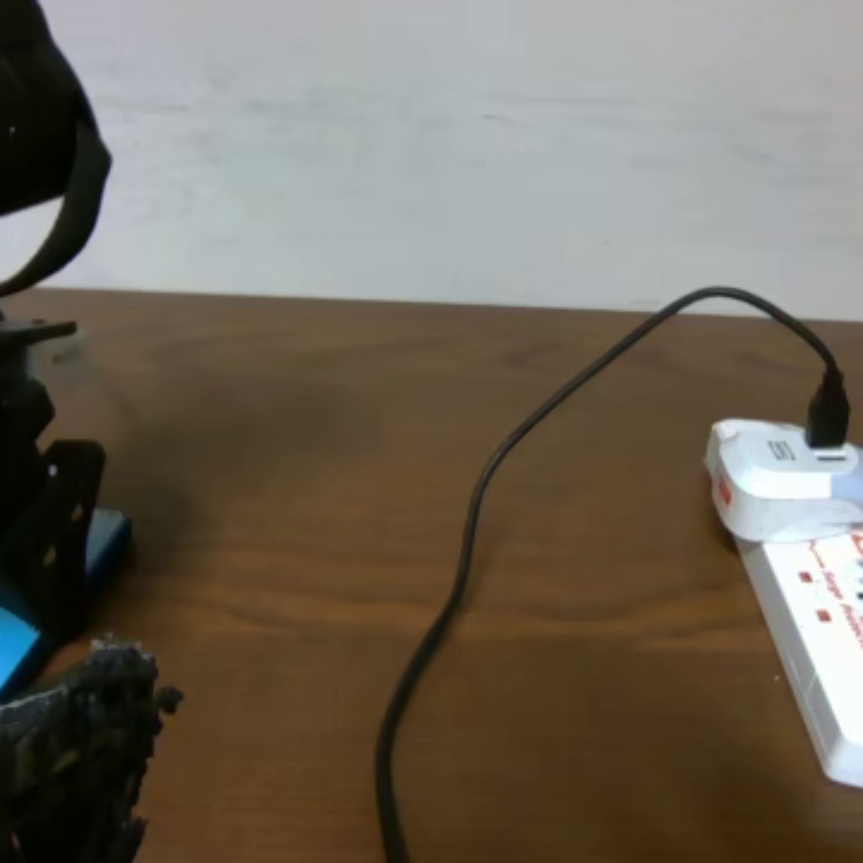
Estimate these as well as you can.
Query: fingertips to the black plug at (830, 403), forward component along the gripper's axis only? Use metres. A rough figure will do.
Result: 0.24
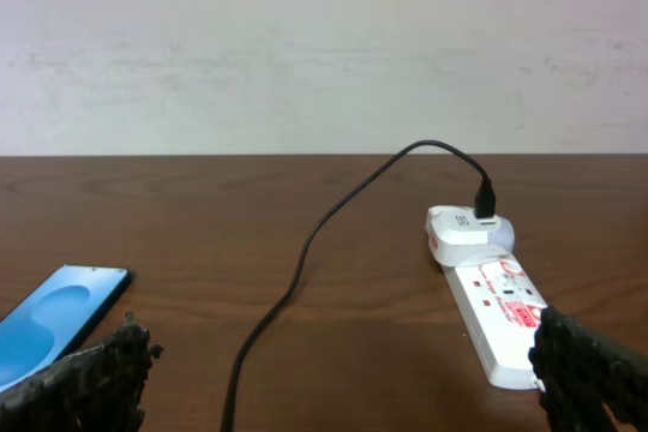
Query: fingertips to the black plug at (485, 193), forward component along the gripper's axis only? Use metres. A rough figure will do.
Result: 0.24
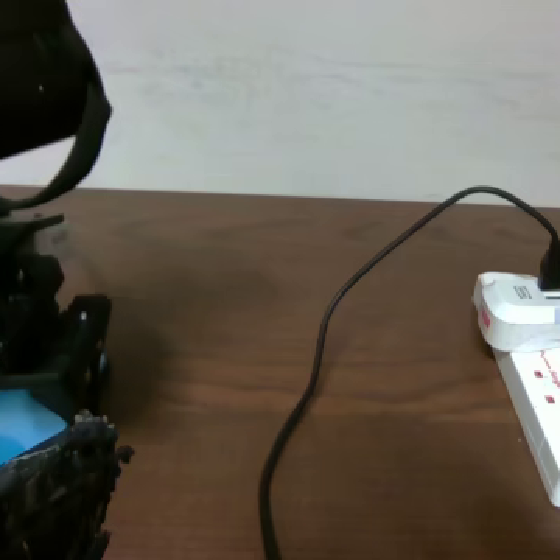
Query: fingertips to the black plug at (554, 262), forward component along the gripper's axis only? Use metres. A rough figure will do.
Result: 0.24
